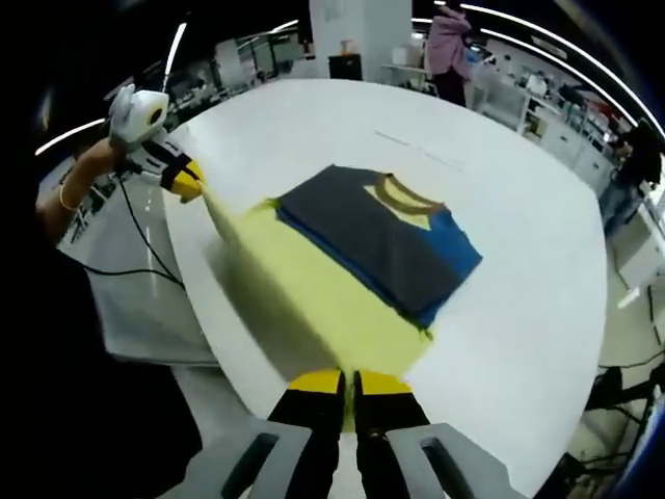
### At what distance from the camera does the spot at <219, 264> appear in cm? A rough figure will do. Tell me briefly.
Measured from the camera, the spot at <219, 264> is 32cm away.

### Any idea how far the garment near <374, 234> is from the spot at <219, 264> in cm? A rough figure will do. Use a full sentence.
Measured point to point, the garment near <374, 234> and the spot at <219, 264> are 25cm apart.

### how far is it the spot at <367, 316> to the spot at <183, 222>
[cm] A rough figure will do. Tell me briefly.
Straight-line distance, the spot at <367, 316> to the spot at <183, 222>: 44cm.

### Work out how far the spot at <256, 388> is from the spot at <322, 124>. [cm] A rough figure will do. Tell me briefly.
The spot at <256, 388> and the spot at <322, 124> are 70cm apart.

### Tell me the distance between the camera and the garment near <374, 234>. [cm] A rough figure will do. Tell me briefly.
The depth of the garment near <374, 234> is 32cm.

